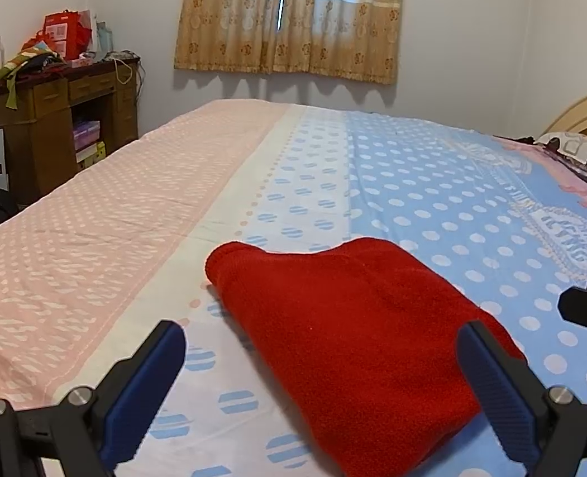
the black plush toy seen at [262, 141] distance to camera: No black plush toy visible
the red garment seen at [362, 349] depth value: 9 inches
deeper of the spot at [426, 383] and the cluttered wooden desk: The cluttered wooden desk
